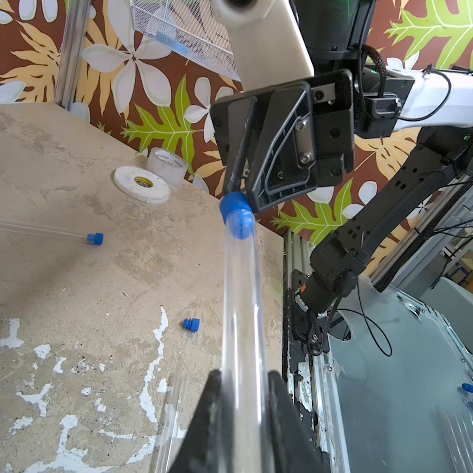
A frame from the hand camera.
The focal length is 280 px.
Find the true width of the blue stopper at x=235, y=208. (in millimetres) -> 15
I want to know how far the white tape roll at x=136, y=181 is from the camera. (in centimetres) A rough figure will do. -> 61
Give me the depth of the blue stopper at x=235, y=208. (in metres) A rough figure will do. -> 0.14
